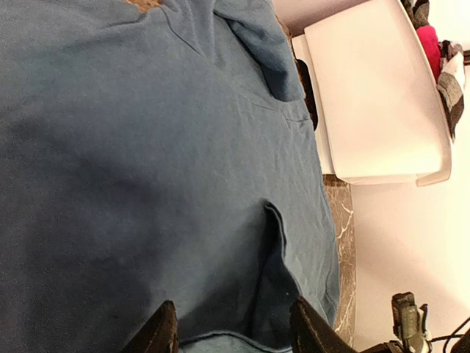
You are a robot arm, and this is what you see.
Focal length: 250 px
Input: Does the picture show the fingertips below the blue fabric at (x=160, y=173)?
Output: Yes.
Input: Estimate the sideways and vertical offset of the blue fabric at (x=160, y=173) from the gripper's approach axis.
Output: Left: 0.035 m and up: 0.042 m.
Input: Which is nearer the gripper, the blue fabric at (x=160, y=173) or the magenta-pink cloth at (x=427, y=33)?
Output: The blue fabric.
